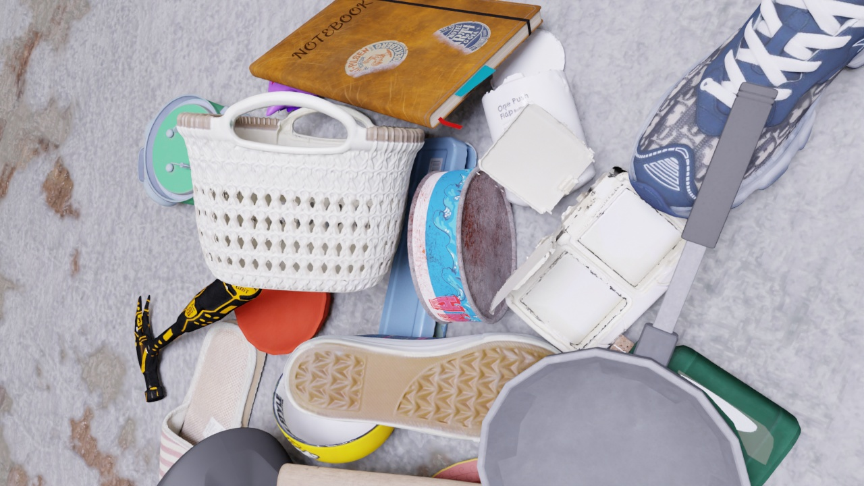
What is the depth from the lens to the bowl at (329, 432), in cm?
58.2
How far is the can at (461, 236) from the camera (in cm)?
51.7
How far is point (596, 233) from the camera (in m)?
0.416
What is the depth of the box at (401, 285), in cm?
59.7
